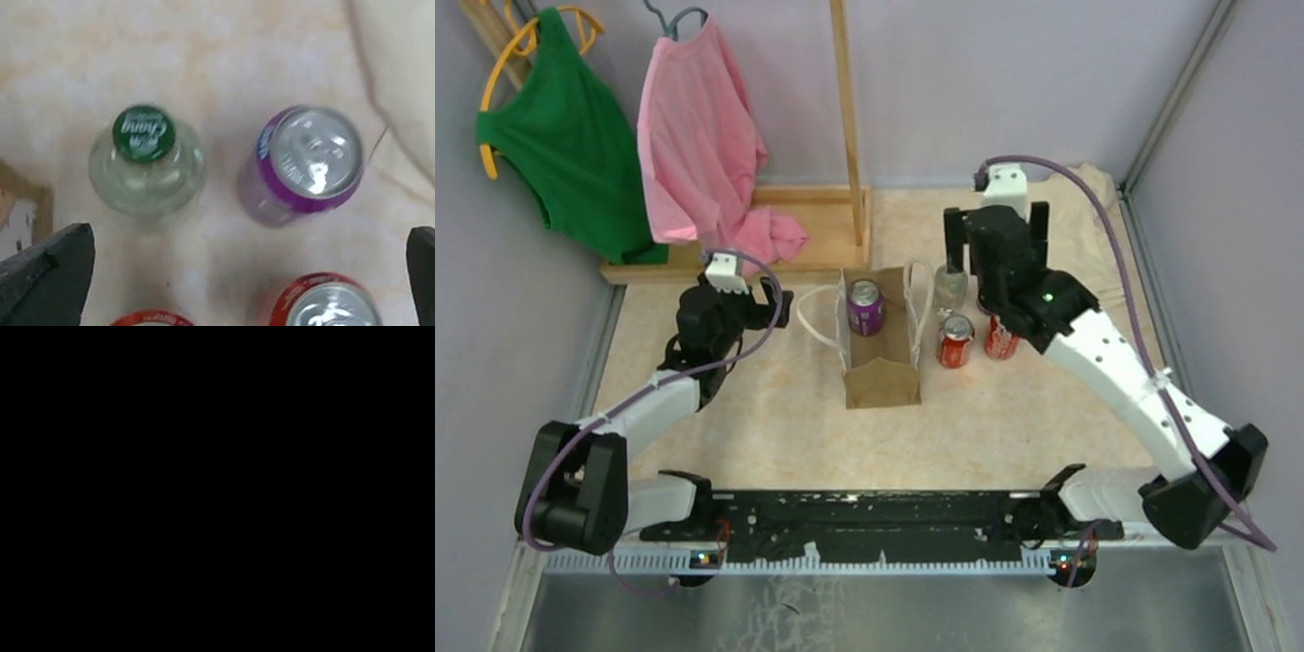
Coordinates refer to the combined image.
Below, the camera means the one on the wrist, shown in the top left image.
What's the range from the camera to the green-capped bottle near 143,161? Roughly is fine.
Roughly 24cm.
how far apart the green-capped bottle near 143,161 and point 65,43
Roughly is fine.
Roughly 22cm.
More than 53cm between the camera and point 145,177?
No.
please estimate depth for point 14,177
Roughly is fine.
Roughly 33cm.
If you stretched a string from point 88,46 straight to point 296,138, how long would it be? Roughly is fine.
Roughly 20cm.
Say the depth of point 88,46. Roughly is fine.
Roughly 42cm.
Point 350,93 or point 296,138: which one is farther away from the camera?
Point 350,93.
